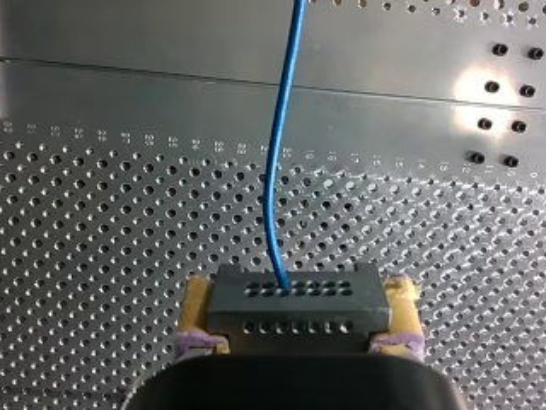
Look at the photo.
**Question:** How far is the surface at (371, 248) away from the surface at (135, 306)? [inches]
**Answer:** 9.3 inches.

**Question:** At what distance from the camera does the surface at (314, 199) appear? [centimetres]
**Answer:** 47.4 centimetres.

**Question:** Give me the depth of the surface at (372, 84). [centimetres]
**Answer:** 44.4 centimetres.

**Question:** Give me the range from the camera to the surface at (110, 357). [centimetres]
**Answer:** 52.6 centimetres.

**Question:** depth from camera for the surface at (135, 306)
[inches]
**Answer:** 20.1 inches.

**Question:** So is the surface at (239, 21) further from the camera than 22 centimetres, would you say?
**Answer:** Yes.

